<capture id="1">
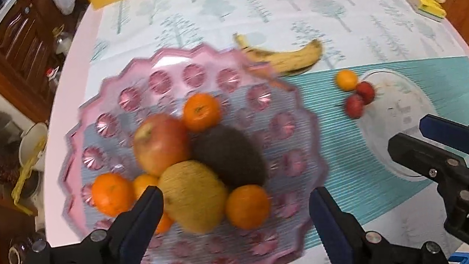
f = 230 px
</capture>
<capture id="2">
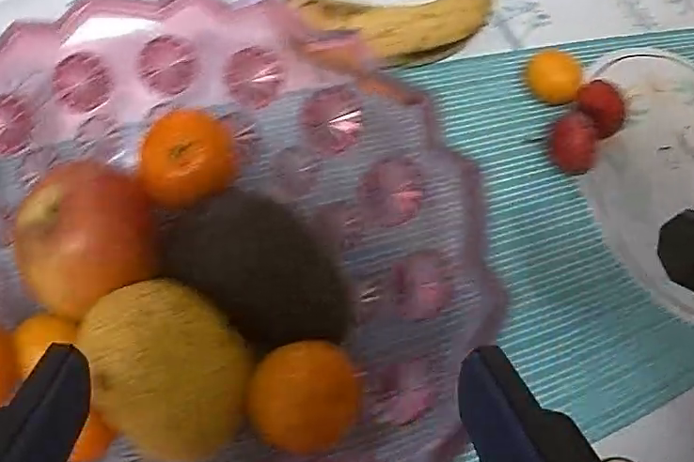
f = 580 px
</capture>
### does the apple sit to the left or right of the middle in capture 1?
Left

